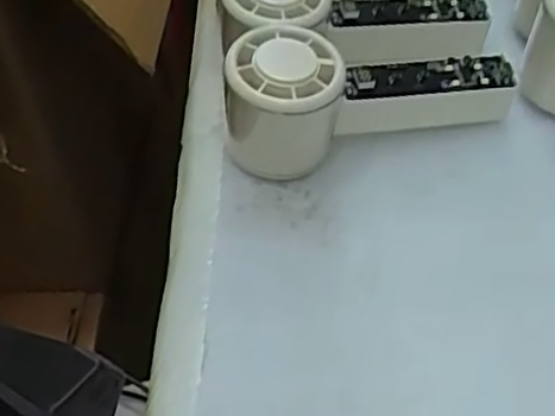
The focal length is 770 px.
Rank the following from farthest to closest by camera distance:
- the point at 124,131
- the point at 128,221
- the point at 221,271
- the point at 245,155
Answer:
the point at 128,221
the point at 124,131
the point at 245,155
the point at 221,271

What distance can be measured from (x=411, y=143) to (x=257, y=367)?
0.151 meters

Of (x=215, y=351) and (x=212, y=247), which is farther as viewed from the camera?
(x=212, y=247)

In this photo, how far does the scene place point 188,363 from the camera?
32.8 centimetres

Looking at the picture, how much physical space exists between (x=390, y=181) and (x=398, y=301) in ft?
0.234

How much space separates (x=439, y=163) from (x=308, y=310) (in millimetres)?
115

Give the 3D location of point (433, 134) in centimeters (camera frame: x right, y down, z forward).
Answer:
(8.2, -3.9, 40.7)

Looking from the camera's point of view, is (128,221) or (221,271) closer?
(221,271)

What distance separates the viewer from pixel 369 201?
0.377 metres

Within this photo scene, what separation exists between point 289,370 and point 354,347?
30 mm

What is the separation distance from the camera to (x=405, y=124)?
40.0 centimetres

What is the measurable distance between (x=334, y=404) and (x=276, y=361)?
0.100ft

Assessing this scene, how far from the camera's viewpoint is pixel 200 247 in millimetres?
367

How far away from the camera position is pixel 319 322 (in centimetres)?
33.5

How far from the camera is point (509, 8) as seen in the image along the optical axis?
1.497ft

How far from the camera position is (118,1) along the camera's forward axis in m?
0.861

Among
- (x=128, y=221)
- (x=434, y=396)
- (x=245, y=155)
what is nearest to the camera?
(x=434, y=396)

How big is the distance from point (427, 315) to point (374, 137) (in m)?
0.107

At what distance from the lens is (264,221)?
377mm

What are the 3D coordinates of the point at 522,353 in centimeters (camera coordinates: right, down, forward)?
(10.7, 6.4, 33.4)

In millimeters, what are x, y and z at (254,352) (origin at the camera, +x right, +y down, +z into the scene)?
(-10, 61, 329)

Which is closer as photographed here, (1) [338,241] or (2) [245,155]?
(1) [338,241]

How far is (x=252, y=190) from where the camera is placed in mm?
390
